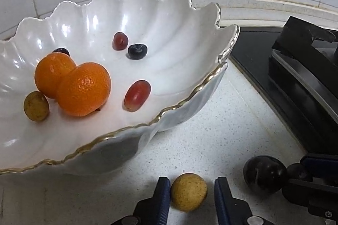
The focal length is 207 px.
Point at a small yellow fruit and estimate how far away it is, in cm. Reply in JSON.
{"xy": [188, 191], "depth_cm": 11.3}
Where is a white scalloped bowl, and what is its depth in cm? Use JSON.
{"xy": [181, 12], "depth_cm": 21.5}
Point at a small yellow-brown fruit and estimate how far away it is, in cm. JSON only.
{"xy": [36, 106], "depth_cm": 13.9}
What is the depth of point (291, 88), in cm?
20.4
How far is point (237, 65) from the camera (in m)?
0.23
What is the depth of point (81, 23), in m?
0.23
